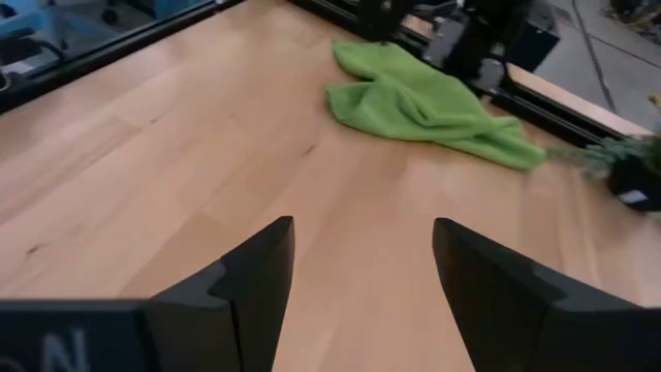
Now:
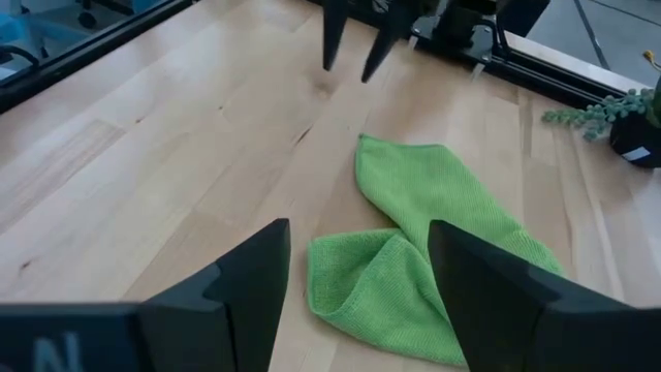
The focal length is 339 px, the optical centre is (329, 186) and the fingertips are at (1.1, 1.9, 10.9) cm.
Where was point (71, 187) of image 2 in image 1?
[84, 179]
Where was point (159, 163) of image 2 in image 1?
[169, 163]
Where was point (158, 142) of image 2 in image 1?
[170, 142]
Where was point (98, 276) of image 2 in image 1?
[102, 267]
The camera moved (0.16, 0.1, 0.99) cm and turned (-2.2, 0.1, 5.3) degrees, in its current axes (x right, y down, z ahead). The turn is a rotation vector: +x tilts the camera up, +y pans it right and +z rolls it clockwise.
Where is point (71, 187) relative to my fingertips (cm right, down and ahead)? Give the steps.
Match in image 1: (84, 179)
Lens distortion: small
Without the rotation = (84, 179) rotated by (2.2, -0.1, -5.3) degrees = (83, 189)
Parallax in x = 83 - 71 = 12 px
Pixels from centre = 83 - 329 = -246 px
Depth = (focal length * move right - pixels from centre * move ahead) / parallax = (339 * 0.16 - (-246) * 0.99) / 12 = (54.24 - (-243.54)) / 12 = 297.78 / 12 = 24.8 cm
Right of the camera ~ -19.1 cm
Down from the camera ~ 0.1 cm
From the fingertips = (right, down, depth) - fingertips = (-19.1, 0.1, 24.8) - (1.1, 1.9, 10.9) = (-20.2, -1.8, 13.9) cm
Between the fingers? no
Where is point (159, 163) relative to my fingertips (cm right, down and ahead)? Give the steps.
Match in image 1: (169, 163)
Lens distortion: small
Without the rotation = (169, 163) rotated by (2.2, -0.1, -5.3) degrees = (166, 165)
Parallax in x = 166 - 159 = 7 px, too small to triangulate
Depth ~ 28.5 cm
Right of the camera = (x - centre x) * depth / focal length = (159 - 329) * 28.5 / 339 = -14.3 cm
Down from the camera = (y - centre y) * depth / focal length = (163 - 186) * 28.5 / 339 = -1.9 cm
From the fingertips = (right, down, depth) - fingertips = (-14.3, -1.9, 28.5) - (1.1, 1.9, 10.9) = (-15.4, -3.8, 17.6) cm
Between the fingers? no
